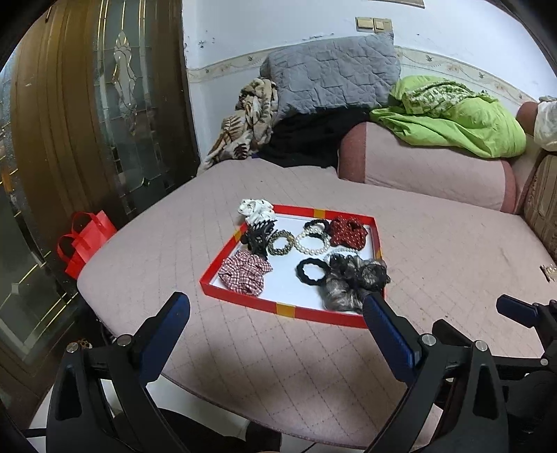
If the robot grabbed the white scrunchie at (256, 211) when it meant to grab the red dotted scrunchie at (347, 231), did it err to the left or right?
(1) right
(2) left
(2) left
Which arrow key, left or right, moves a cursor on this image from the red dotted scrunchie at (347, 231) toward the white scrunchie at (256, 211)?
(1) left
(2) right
(1) left
